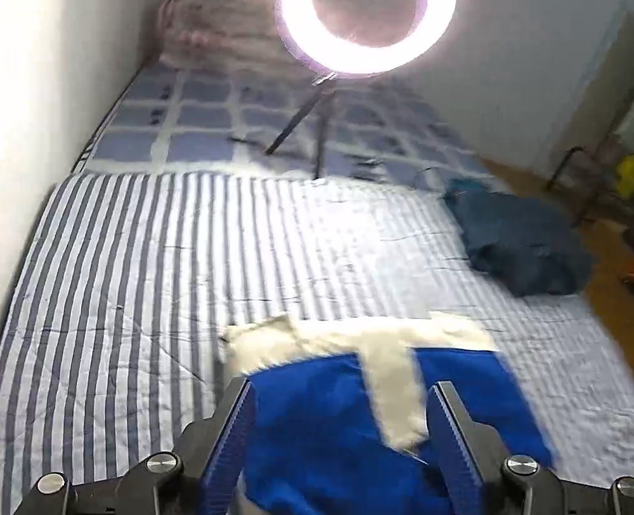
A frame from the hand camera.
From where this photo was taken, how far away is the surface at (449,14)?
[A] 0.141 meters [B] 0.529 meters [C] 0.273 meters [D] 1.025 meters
B
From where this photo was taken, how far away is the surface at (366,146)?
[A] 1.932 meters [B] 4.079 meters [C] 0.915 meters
C
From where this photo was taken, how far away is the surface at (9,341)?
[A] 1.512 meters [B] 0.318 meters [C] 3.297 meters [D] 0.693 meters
B
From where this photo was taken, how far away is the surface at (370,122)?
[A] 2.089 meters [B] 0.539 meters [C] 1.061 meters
C
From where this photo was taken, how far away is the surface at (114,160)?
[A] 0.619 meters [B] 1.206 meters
A
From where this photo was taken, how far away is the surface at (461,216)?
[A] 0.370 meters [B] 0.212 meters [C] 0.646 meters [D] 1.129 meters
C
